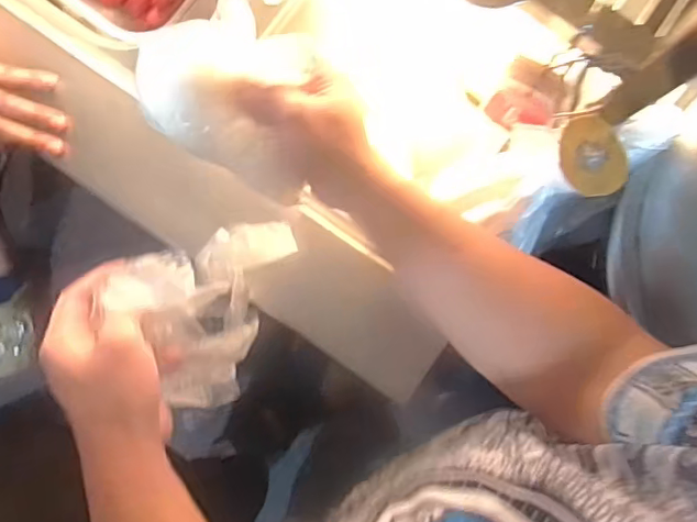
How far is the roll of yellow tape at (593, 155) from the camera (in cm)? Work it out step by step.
Edges: (593, 111), (593, 198)
Physical span ≈ 6.3 cm
Span in the image = 198 - 111 = 87 px
Focal length ≈ 620 px
Distance from the camera = focal length * physical span / span in the image = 620 * 6.3 / 87 = 44.9 cm
